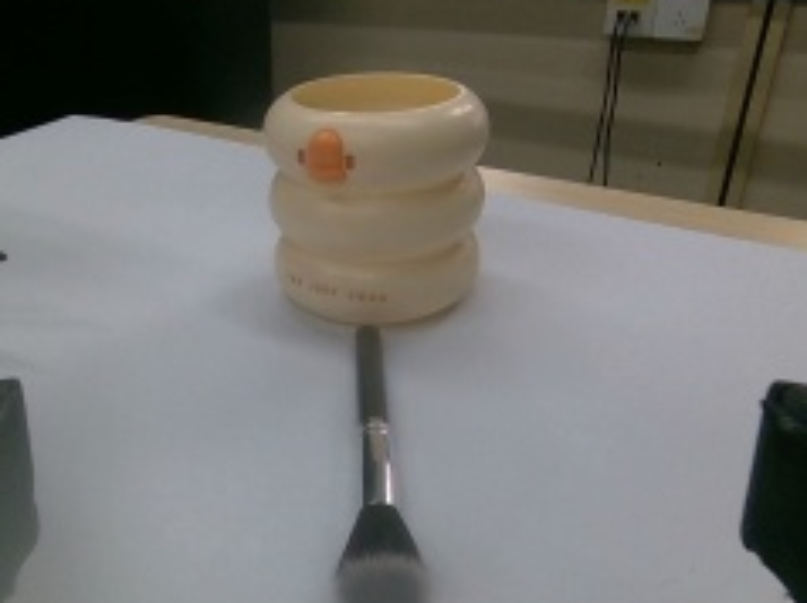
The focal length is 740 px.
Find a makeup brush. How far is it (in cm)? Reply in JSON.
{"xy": [374, 459], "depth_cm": 25.5}
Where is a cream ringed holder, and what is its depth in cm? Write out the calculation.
Position in the image: (378, 194)
Edges: (272, 199), (483, 199)
Size in the image = 483 - 272 = 211 px
Actual size ≈ 9.6 cm
Distance = focal length · actual size / size in the image = 740 · 9.6 / 211 = 33.7 cm
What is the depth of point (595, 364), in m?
0.315
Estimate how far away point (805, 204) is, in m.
1.356
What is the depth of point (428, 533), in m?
0.238
